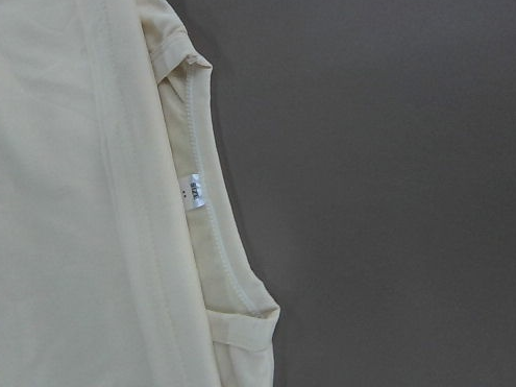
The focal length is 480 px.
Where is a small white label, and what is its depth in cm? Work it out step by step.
Position in the image: (190, 184)
Endpoints: (188, 176), (194, 207)
Size in pixels = √((194 - 188)² + (207 - 176)²) = 32 px
Actual size ≈ 2.0 cm
Depth = focal length · actual size / size in pixels = 480 · 2.0 / 32 = 30.0 cm
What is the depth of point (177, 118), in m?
0.300
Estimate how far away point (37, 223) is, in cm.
31.4
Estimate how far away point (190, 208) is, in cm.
29.3
